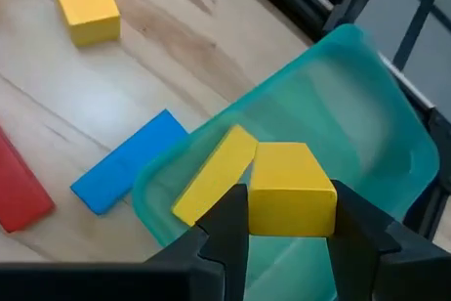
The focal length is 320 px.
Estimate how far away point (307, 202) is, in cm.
9.3
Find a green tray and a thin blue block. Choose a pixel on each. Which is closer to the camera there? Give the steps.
Green tray: at (331, 104), depth: about 28.3 cm
Thin blue block: at (102, 186), depth: about 19.1 cm
Comparison: 19.1 < 28.3
Closer: thin blue block
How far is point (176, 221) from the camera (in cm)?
21.9
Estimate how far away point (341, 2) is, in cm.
27.0
